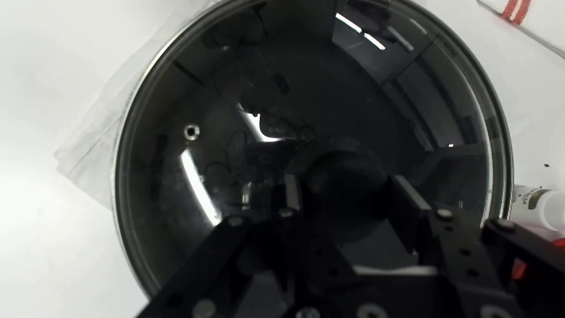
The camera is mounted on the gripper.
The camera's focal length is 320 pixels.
Operator: From where the camera stands, is the black knob near (346, 172) or point (472, 135) closer? Return JSON.
Robot: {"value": "black knob near (346, 172)"}
Operator: Which is nearer to the camera, would you say: point (42, 244) or point (364, 288)? Return JSON.
Robot: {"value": "point (364, 288)"}
Operator: How far is point (399, 77) from where the picture was taken (centimeters)? Return JSON.
Robot: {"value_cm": 21.4}
Operator: Which one is closer to the lens, point (48, 54) or point (492, 147), in this image? Return JSON.
Robot: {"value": "point (492, 147)"}
Operator: the depth at point (308, 68) (centimeters)? Return JSON.
Robot: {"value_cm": 20.6}
Operator: Estimate, in the real 3D scene, the distance from point (308, 68) to the black knob near (346, 172). (in centimeters) Return JSON.
Robot: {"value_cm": 8.3}
